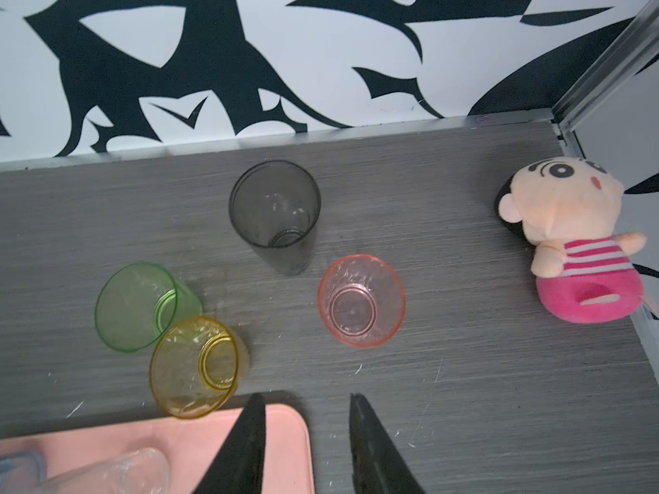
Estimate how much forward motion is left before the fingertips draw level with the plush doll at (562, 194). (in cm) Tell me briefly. 22.6 cm more.
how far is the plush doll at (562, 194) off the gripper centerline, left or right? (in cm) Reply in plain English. Roughly 27.2 cm to the right for the plush doll at (562, 194).
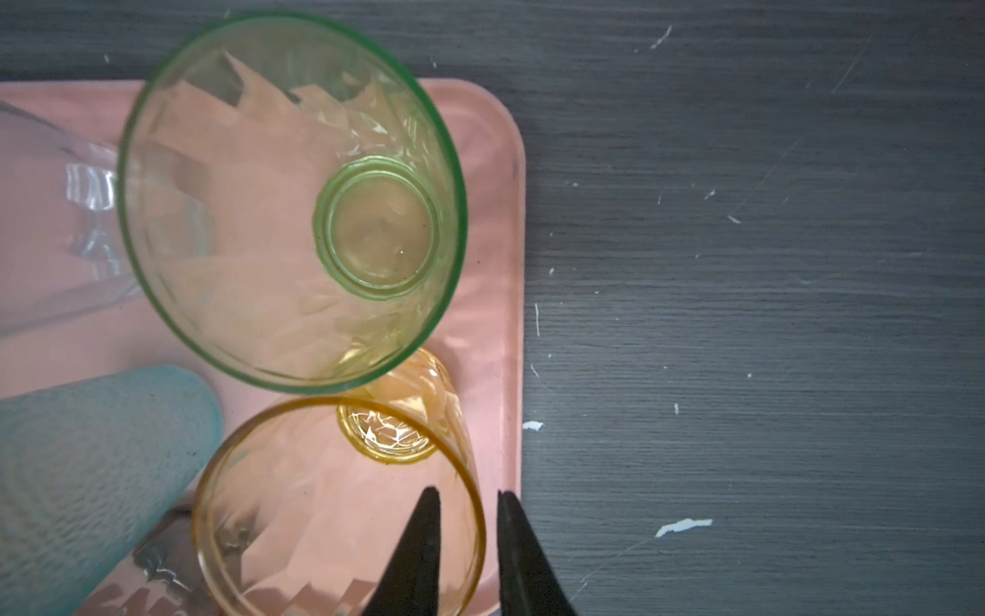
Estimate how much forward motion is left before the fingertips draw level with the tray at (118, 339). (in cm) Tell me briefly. 9.7 cm more.
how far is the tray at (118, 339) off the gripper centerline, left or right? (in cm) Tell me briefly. Roughly 18.6 cm to the left for the tray at (118, 339).
